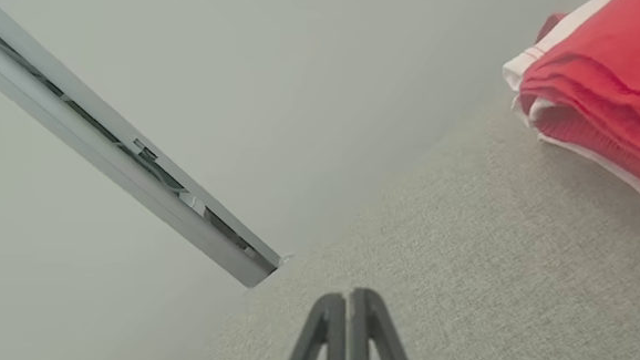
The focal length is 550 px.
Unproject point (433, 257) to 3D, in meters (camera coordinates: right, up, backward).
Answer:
(0.065, -0.044, -0.308)

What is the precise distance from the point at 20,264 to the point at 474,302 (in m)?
0.741

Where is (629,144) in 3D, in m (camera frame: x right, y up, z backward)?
(0.106, 0.012, -0.185)

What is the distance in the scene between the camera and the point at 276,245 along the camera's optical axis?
31.62 inches

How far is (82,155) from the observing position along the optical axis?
0.732 meters

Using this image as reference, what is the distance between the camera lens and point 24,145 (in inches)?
28.42

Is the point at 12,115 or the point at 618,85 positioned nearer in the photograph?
the point at 618,85

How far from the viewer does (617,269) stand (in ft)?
0.695

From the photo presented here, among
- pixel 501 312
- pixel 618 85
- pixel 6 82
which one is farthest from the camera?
pixel 6 82

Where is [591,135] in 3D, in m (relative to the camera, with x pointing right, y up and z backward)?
(0.115, 0.019, -0.230)

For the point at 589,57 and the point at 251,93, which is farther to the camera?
the point at 251,93

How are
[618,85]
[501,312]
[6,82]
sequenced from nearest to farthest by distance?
1. [618,85]
2. [501,312]
3. [6,82]

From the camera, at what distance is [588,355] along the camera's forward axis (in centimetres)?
19.1

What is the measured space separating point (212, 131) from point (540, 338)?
580 mm

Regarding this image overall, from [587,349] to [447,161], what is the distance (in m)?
0.223

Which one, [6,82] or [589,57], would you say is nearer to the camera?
[589,57]

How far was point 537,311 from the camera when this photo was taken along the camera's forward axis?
0.224m

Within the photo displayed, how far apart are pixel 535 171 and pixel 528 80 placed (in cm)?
7.4

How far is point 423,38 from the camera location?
679mm

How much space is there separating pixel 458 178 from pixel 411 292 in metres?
0.101

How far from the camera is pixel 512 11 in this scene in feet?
2.181

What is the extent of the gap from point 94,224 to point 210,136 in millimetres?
210

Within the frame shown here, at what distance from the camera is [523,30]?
0.671 metres
